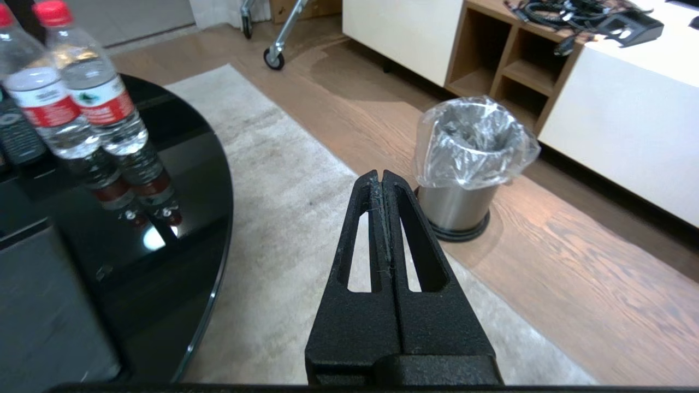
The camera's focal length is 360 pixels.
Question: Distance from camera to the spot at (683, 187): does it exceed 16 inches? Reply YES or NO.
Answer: YES

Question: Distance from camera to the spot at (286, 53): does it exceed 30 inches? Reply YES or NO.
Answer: YES

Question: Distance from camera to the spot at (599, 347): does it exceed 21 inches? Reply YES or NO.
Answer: YES

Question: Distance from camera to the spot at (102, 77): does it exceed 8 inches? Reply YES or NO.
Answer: YES

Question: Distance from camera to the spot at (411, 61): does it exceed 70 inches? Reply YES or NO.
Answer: NO

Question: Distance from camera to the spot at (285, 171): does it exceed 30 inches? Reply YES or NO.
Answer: YES

